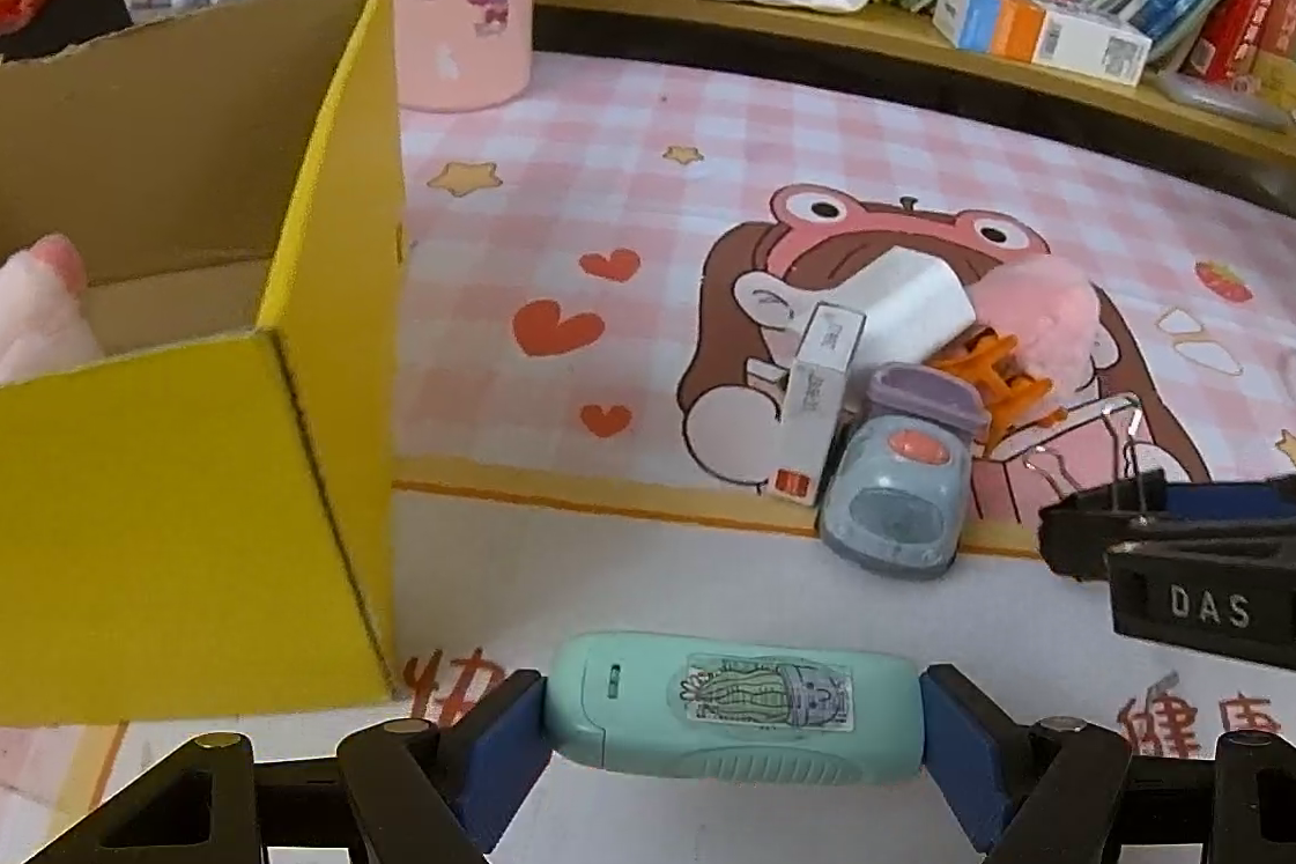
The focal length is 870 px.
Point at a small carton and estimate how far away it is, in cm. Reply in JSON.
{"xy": [815, 384], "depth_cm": 23.1}
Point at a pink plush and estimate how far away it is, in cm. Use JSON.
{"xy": [1039, 301], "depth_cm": 26.6}
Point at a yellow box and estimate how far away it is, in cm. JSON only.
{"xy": [154, 531], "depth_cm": 13.3}
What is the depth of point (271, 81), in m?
0.255
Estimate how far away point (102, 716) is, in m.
0.171
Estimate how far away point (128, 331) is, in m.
0.276
